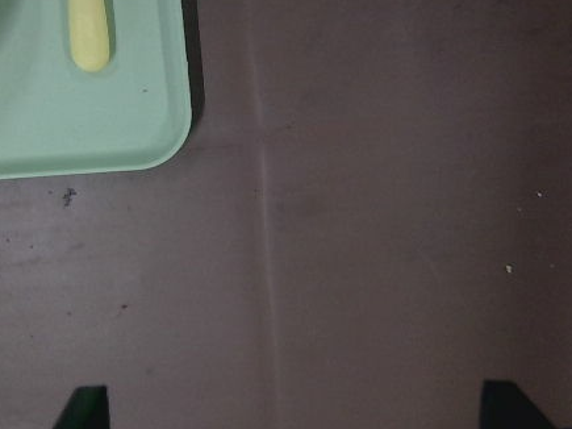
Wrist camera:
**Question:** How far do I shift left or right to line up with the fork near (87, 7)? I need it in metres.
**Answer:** 0.100 m to the left

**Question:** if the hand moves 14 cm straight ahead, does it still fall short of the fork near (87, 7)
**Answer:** yes

